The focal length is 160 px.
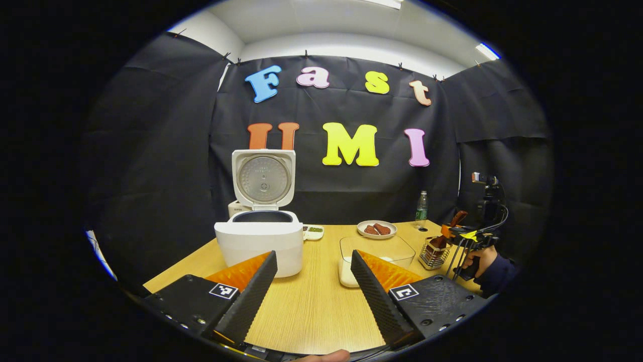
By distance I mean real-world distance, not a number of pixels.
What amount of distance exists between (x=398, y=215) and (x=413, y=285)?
0.946 metres

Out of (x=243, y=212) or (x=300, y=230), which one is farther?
(x=243, y=212)

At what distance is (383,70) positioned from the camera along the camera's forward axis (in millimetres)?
853

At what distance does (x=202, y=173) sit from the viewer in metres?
0.727

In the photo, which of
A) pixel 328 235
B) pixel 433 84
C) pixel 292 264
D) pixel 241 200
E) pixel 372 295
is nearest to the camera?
pixel 372 295

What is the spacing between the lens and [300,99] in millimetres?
845

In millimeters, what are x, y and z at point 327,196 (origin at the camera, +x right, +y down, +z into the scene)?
(37, 78, 898)

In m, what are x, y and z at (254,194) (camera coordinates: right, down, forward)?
(-0.236, 0.041, 0.540)

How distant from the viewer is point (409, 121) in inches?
33.79

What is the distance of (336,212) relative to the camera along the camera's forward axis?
90.5 centimetres

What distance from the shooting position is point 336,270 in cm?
40.3

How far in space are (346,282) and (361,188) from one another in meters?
0.656

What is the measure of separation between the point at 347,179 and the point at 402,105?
69.8 cm

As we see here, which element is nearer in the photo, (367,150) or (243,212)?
(243,212)

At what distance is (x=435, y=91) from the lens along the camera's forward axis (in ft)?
2.609

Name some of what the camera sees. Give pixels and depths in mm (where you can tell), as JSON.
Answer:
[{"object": "white rice cooker", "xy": [260, 241], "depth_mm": 299}, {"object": "clear rice container", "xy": [377, 251]}, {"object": "wire chopstick holder", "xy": [433, 255]}]

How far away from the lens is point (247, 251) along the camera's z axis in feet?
0.961

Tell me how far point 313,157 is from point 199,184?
68.0 cm
